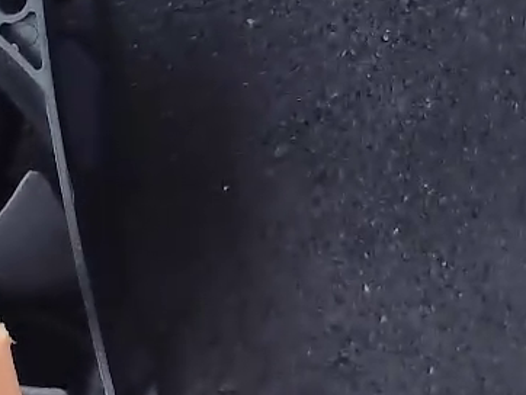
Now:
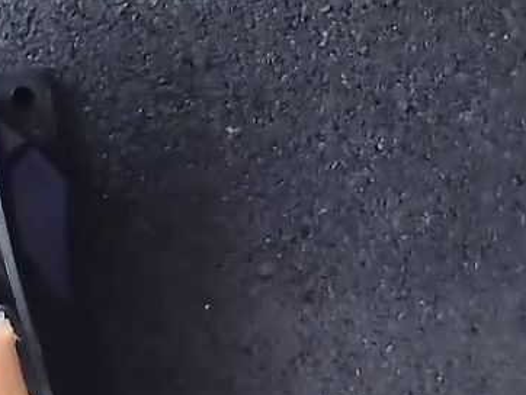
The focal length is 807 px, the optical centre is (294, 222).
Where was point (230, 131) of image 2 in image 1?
[250, 22]
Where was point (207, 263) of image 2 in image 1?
[226, 145]
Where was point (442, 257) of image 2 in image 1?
[444, 142]
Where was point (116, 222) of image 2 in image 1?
[143, 107]
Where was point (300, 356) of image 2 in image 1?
[311, 239]
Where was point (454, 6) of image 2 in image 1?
out of view
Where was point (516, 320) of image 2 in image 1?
[515, 206]
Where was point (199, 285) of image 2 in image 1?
[218, 166]
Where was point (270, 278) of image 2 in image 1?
[285, 159]
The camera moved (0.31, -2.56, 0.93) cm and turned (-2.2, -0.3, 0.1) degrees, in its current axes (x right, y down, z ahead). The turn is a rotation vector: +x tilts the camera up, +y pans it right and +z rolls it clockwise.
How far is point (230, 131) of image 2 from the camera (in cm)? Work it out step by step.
Match in image 1: (250, 22)
Lens distortion: too large to triangulate
Depth by eye ≈ 12.5 cm
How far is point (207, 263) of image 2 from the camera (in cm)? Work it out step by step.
Match in image 1: (226, 145)
Lens distortion: small
With the camera's turn undone = (226, 145) rotated by (2.2, 0.3, -0.1) degrees = (230, 114)
Disparity in y = 114 − 263 = -149 px
Pixels from centre = 114 − 222 = -108 px
Depth = (focal length × move down − pixels from centre × move ahead) ÷ disparity = (807 × (-2.56) − (-108) × 0.93) ÷ (-149) = (-2065.92 − (-100.44)) ÷ (-149) = -1965.48 ÷ (-149) = 13.2 cm
